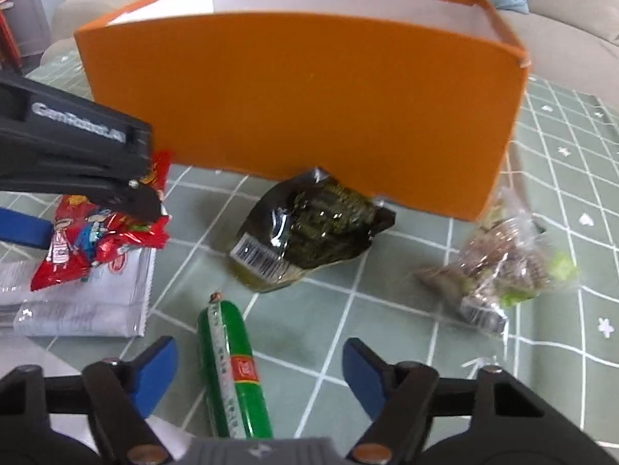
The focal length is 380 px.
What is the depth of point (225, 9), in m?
0.37
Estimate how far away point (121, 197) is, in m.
0.14
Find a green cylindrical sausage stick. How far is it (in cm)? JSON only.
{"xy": [236, 404], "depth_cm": 13.7}
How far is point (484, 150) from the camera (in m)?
0.18
